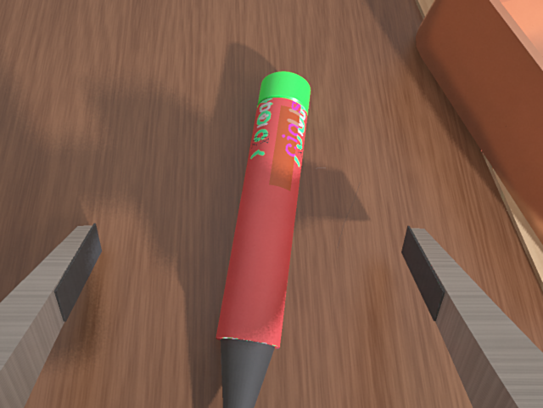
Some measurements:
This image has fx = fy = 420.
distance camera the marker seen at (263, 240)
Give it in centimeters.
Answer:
12.3 centimeters.
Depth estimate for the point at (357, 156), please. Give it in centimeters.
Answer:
15.9 centimeters from the camera.
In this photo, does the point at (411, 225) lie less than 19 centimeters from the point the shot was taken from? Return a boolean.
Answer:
True
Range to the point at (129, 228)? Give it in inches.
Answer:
5.4 inches, roughly.
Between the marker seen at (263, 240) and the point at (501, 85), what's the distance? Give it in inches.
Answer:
Close to 3.9 inches.
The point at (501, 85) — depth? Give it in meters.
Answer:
0.146 meters or so.
